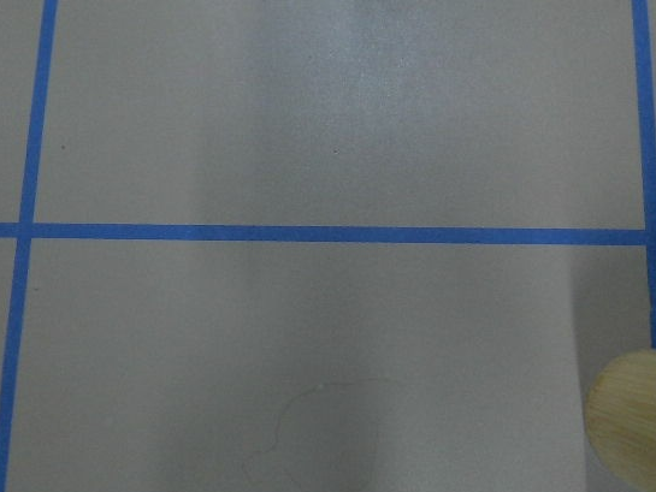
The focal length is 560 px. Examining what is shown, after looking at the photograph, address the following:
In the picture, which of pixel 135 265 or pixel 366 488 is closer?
pixel 366 488

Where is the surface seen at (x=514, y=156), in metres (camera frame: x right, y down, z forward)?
(0.119, -0.057, 0.355)

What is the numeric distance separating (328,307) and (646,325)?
0.632 ft

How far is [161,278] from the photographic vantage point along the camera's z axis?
1.172 ft

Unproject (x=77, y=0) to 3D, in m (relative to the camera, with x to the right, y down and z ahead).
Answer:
(-0.176, -0.172, 0.386)

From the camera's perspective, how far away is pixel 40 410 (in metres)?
0.350

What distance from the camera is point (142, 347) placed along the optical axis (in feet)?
1.155

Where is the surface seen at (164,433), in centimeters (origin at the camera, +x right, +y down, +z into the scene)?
(-10.1, 11.6, 34.5)

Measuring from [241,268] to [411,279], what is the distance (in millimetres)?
108

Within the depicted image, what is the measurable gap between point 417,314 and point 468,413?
0.066m

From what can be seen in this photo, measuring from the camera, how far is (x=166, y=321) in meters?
0.353

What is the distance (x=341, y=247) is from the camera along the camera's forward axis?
1.159ft

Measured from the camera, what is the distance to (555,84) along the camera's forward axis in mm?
359

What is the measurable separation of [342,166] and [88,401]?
8.62 inches

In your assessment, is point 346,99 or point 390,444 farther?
point 346,99

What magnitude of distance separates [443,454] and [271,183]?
0.198 meters

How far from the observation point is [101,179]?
36.8cm

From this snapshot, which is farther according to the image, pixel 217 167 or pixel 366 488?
pixel 217 167

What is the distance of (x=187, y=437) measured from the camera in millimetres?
344

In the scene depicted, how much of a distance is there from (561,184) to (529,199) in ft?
0.073

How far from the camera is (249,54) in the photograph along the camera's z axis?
1.224ft
